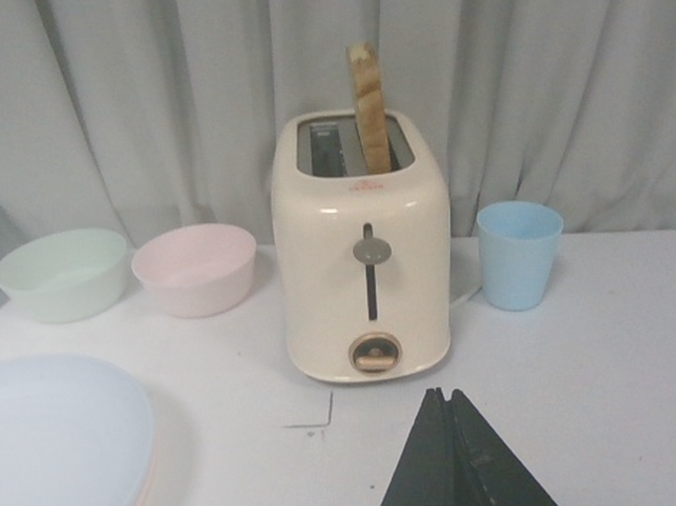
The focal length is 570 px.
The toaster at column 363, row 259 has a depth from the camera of 36.3 centimeters.
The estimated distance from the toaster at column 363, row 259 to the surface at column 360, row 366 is 9.7 centimeters.
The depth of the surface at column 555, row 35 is 50.8 centimeters.
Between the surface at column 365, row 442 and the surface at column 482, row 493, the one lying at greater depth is the surface at column 365, row 442.
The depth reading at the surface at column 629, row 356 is 46.6 centimeters.
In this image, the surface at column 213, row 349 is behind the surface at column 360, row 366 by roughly 9.8 centimeters.
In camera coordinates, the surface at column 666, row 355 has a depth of 46.5 centimeters.
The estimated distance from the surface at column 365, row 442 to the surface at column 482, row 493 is 34.9 centimeters.
